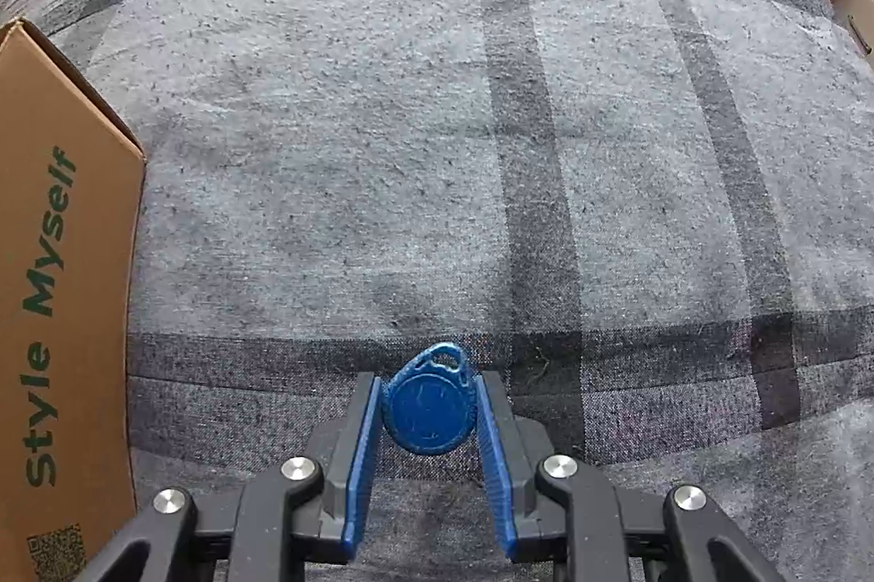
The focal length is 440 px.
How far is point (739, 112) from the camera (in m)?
0.18
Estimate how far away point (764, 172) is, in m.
0.17
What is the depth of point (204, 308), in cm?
16.5
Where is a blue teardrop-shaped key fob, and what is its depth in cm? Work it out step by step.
Pixel: (430, 396)
Endpoints: (389, 432), (474, 376)
Span in pixels = sqrt((474 - 389)^2 + (432 - 376)^2) = 102 px
True span ≈ 2.9 cm
Depth = focal length * true span / span in pixels = 440 * 2.9 / 102 = 12.5 cm
